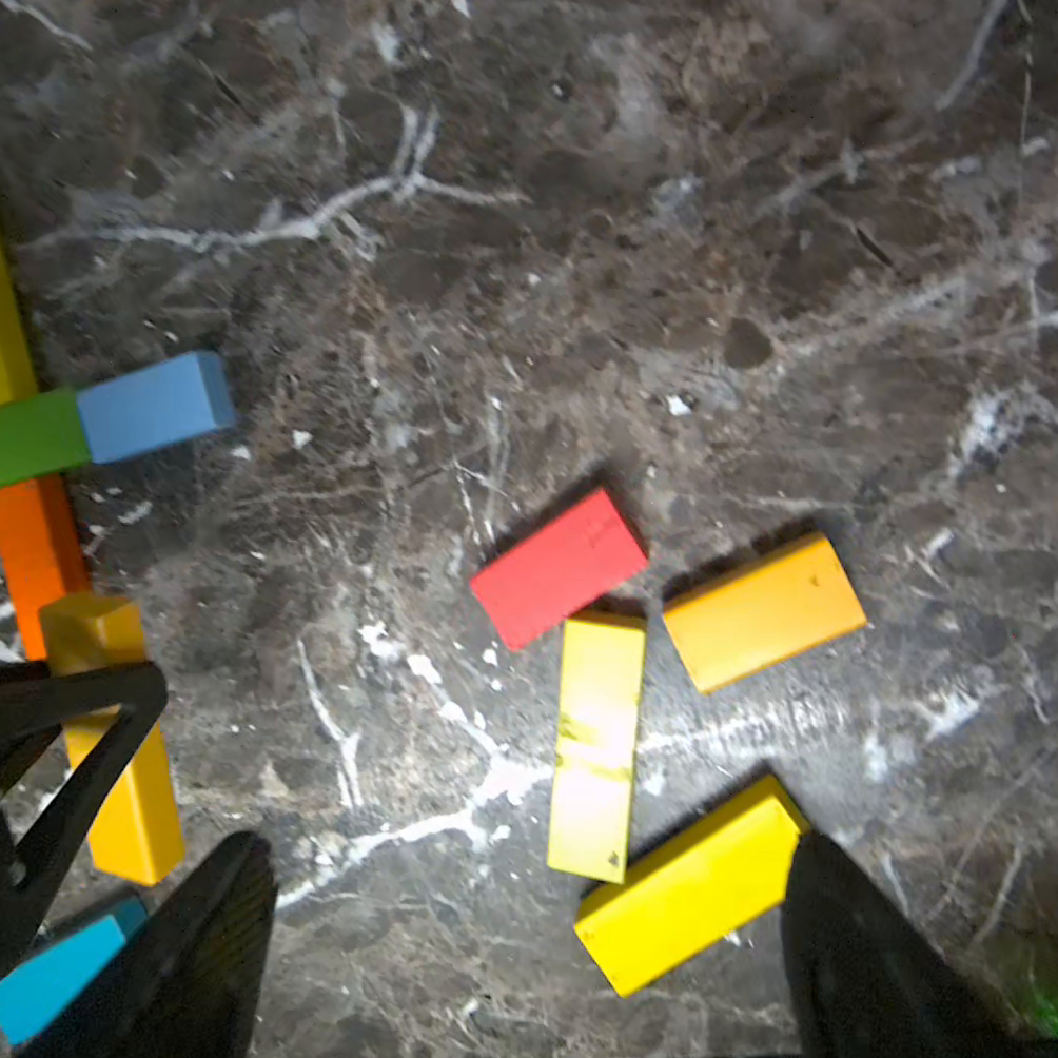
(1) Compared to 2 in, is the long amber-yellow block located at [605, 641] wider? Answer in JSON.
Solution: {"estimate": false}
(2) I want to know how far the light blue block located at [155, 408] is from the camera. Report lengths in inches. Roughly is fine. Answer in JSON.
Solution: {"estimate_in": 11}
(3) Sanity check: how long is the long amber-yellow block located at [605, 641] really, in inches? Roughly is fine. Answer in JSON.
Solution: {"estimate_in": 4}
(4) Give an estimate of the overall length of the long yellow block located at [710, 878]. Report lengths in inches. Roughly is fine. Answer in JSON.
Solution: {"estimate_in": 4}
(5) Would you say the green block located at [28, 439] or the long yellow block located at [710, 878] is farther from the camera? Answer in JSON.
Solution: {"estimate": "green block"}
